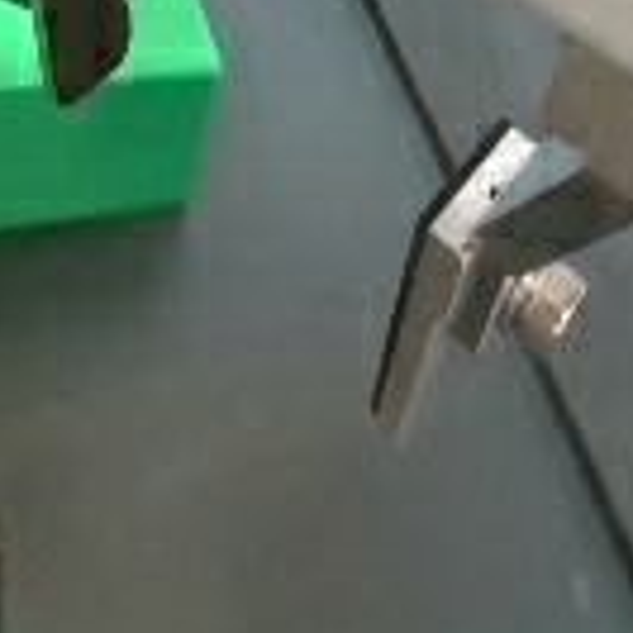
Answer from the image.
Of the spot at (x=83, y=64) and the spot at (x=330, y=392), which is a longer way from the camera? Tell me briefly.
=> The spot at (x=330, y=392) is deeper.
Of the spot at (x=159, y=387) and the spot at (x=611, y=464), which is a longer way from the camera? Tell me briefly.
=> The spot at (x=611, y=464) is deeper.
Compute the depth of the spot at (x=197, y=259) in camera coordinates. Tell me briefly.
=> It's roughly 10.4 in from the lens.
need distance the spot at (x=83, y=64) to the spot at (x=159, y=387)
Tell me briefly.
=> Just about 3.8 in.
